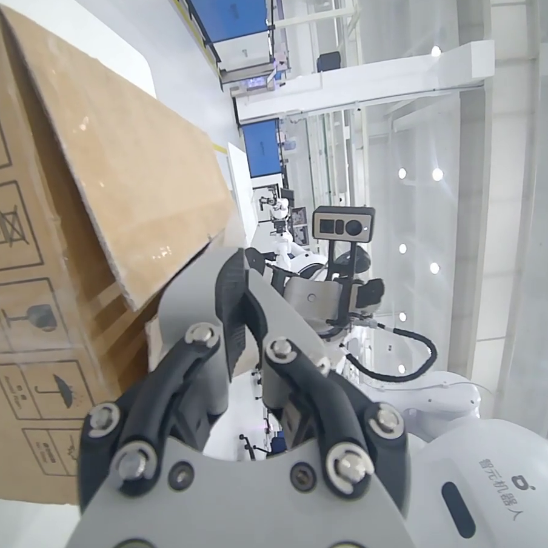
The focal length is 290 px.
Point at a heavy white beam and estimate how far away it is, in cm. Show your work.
Location: (425, 75)
Edge pixels: (237, 111), (493, 60)
Apparent span = sqrt((493 - 237)^2 + (111 - 60)^2) = 261 px
True span ≈ 394.0 cm
Depth = focal length * true span / apparent span = 290 * 394.0 / 261 = 437.8 cm
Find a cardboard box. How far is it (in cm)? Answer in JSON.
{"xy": [26, 199], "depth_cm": 10.5}
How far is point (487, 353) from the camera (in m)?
4.672
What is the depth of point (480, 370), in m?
4.786
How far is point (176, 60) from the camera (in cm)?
286.2
